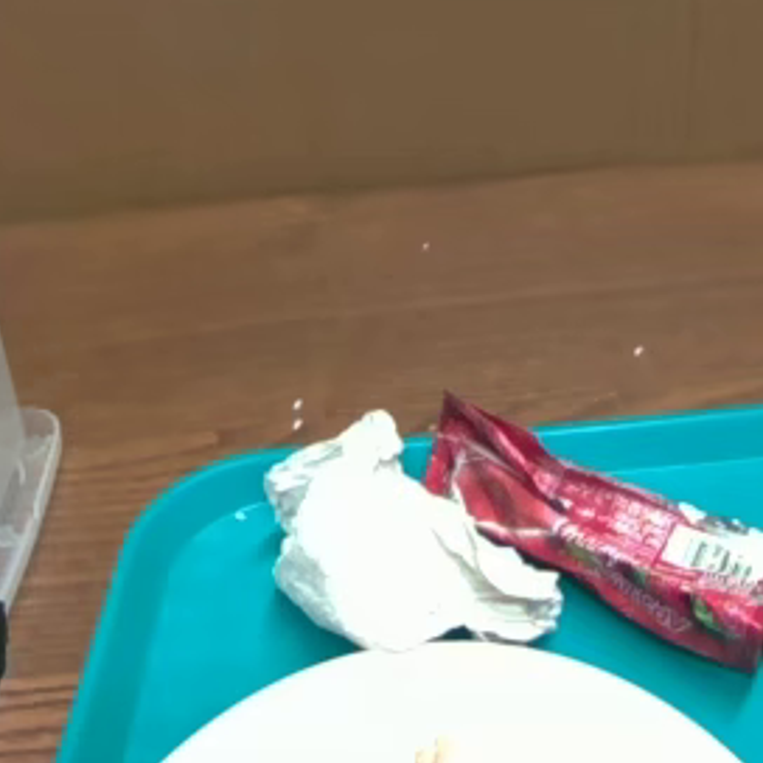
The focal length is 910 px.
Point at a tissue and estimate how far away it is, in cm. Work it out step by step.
Position in the image: (391, 570)
Endpoints: (334, 629), (454, 503)
Size in the image = sqrt((454 - 334)^2 + (629 - 503)^2) = 174 px
Physical size: about 5.8 cm
Distance = focal length * physical size / size in the image = 910 * 5.8 / 174 = 30.3 cm
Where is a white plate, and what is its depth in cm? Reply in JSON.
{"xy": [545, 722], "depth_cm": 24.8}
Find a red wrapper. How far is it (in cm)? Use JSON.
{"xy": [683, 568], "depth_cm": 30.1}
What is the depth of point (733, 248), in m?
0.511
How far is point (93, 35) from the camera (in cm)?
55.7
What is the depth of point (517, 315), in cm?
46.4
